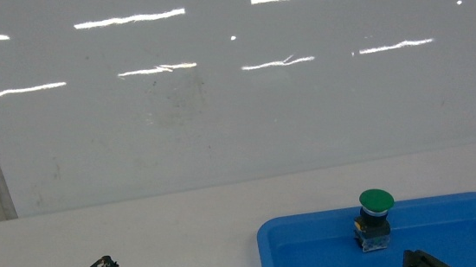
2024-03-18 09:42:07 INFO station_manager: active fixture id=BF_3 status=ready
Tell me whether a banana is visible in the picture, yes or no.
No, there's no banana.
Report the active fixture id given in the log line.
The active fixture id is BF_3.
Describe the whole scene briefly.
A blue tray sits on a pale surface at the lower right, holding a small object with a round green top and a dark body. Behind it is a plain grey panel with several bright streaks of reflected light. Dark tips show at the bottom edge of the picture.
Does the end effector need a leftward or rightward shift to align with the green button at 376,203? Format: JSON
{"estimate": "right"}
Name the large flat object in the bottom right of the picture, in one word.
Tray
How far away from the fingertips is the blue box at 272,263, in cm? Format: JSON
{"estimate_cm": 31.0}
